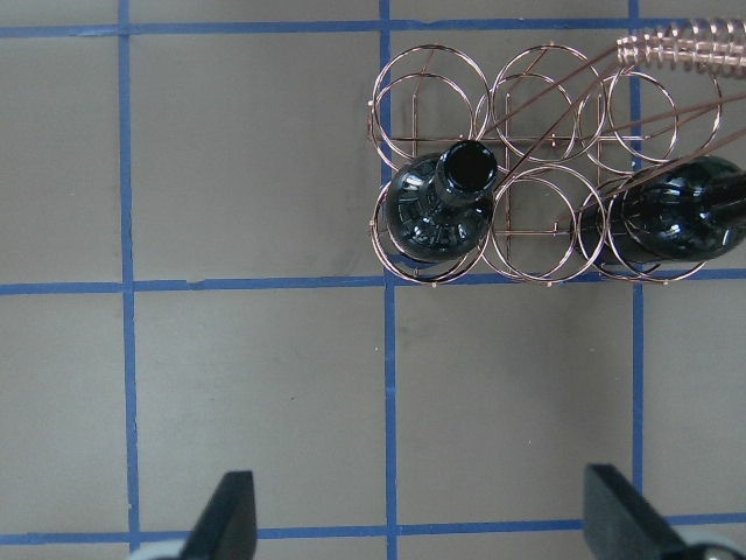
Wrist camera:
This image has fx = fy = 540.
Does the TCP fall short of the bottle seen at (457,181) after 43 mm along its heading? Reply YES or NO. -> YES
To aim at the bottle seen at (457,181), where should the TCP go, across and up or down? Use a full sentence. -> To point right at the bottle seen at (457,181), I need to shift 26 mm to the right and 96 mm up.
Tool tip moves 60 mm along its heading. Still short of the coiled handle seen at (708,46) afterwards? Reply YES or NO. -> NO
what in-plane offset gets the end effector aligned with the coiled handle seen at (708,46) in the wrist cam view
Use a full sentence. -> The alignment correction needed for the coiled handle seen at (708,46) in the gripper's frame is 104 mm to the right and 138 mm up.
